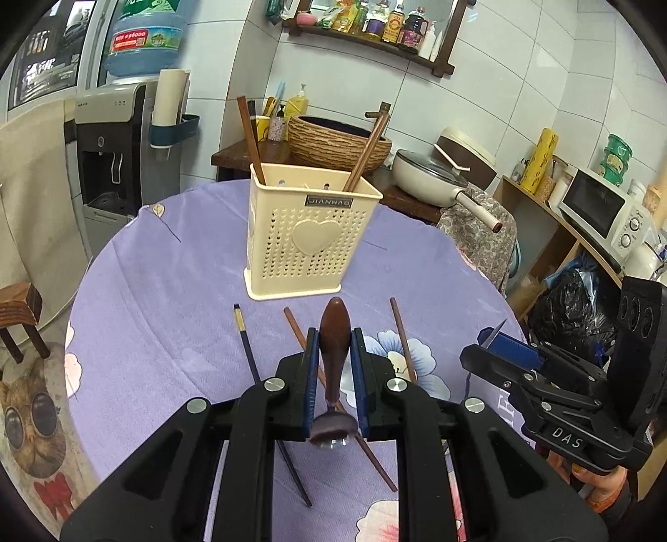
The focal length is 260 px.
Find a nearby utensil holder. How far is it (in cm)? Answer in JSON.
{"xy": [310, 233], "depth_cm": 27.6}
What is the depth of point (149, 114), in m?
0.480
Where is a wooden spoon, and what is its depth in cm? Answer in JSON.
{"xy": [334, 333], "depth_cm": 12.0}
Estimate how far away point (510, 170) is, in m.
1.088
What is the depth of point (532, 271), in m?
1.009
